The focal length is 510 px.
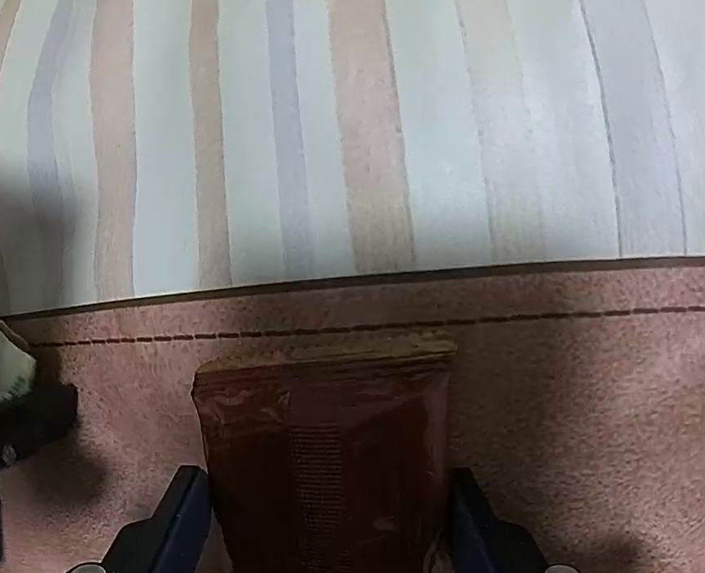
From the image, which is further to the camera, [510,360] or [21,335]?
[21,335]

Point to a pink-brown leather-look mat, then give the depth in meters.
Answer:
(695, 462), 0.101 meters

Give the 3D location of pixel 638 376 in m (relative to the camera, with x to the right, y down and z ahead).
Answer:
(0.069, 0.020, 0.107)

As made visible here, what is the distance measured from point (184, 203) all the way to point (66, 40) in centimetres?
8.2

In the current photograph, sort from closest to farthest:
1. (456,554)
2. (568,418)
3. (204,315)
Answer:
(456,554) → (568,418) → (204,315)

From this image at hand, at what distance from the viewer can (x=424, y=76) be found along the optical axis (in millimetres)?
119

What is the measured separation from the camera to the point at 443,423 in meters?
0.094

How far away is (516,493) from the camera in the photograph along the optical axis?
0.111 metres

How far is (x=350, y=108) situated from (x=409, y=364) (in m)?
0.068

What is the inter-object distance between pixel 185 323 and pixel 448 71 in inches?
3.78

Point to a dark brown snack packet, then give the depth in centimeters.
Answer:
(335, 513), 9.5 centimeters

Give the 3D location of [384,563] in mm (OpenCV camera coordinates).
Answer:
(7, 56, 93)

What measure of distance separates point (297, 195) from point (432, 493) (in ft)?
0.256

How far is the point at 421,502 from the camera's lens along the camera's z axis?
92mm

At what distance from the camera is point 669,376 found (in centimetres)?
10.5

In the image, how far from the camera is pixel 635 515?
104 millimetres

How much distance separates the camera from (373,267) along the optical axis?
12.2cm

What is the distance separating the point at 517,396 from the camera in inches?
4.45

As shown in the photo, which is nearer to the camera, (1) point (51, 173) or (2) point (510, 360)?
(2) point (510, 360)
